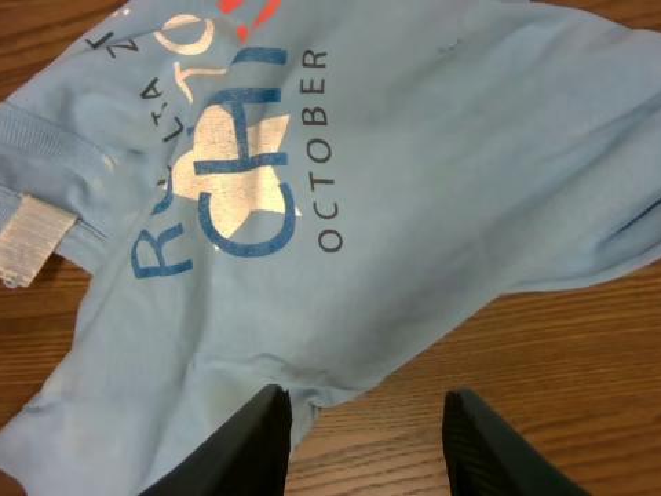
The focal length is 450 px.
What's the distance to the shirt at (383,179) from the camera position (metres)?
0.268 metres.
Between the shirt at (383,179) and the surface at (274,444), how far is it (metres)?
0.203 metres.
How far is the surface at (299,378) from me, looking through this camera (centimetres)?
27.5 centimetres.
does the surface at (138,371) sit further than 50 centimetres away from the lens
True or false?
False.
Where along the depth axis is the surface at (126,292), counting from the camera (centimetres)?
28.6 centimetres.
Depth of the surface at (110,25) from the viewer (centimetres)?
28.6 centimetres.
